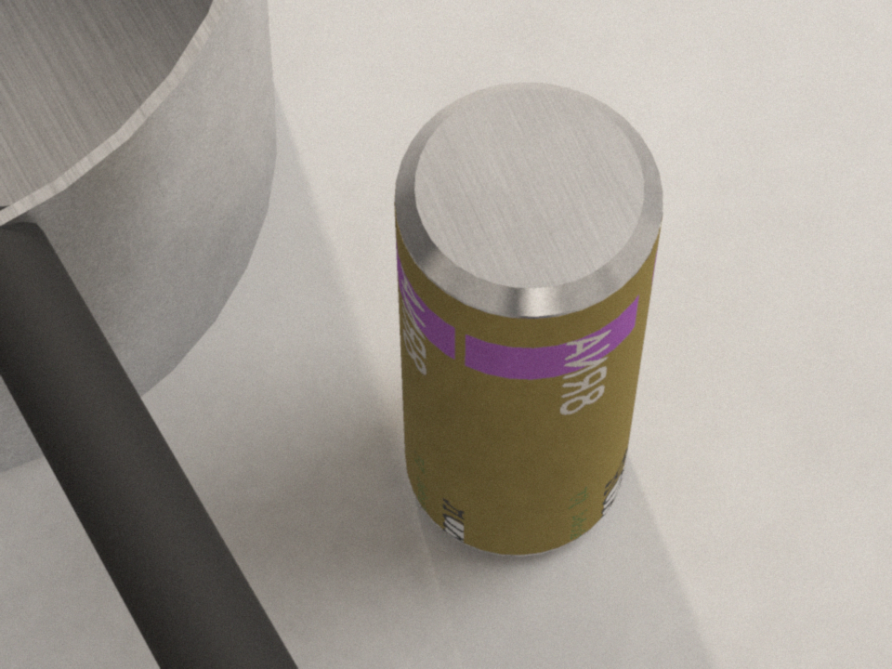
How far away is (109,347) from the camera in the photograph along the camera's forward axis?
1.678ft

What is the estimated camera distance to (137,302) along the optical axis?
23.30 inches

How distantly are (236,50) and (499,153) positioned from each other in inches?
3.43

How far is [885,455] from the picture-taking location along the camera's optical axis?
2.050 ft

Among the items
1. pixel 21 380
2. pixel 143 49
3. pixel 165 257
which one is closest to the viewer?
pixel 21 380

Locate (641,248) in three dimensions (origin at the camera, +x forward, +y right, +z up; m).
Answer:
(0.501, 0.038, 0.017)

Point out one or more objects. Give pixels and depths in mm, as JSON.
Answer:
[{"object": "can", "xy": [522, 311], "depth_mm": 496}]

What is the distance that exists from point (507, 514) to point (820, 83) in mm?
160

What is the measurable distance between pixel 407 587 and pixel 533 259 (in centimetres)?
13.8

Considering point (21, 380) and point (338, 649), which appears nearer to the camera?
point (21, 380)

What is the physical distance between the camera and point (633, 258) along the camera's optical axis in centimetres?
50.0

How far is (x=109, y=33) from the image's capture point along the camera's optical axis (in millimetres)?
675

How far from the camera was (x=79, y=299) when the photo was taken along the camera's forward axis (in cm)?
51.7

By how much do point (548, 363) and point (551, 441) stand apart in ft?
0.13

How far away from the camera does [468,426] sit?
1.801ft

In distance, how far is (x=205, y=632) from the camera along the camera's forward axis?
463 millimetres

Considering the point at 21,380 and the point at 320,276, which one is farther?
the point at 320,276

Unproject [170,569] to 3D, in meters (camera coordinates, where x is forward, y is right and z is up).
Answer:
(0.472, -0.050, -0.043)
